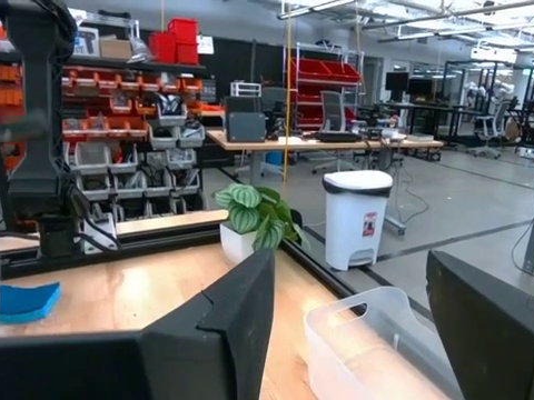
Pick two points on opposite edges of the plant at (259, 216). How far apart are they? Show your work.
True size: about 12.0 cm
Edge pixels: (241, 185), (277, 246)
Size in pixels = sqrt((277 - 241)^2 + (246 - 185)^2) = 71 px
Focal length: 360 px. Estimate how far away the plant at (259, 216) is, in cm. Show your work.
Depth = focal length * true size / size in pixels = 360 * 12.0 / 71 = 60.8 cm
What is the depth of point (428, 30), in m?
5.59
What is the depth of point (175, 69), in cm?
213.5
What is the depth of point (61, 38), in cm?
55.1
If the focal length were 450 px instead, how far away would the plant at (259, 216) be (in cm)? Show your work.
Depth = focal length * true size / size in pixels = 450 * 12.0 / 71 = 76.1 cm
